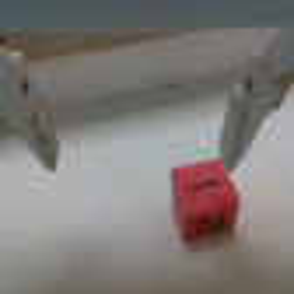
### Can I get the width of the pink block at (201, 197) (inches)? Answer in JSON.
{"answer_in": 1.5}

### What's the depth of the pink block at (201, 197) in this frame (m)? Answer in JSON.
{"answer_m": 0.217}

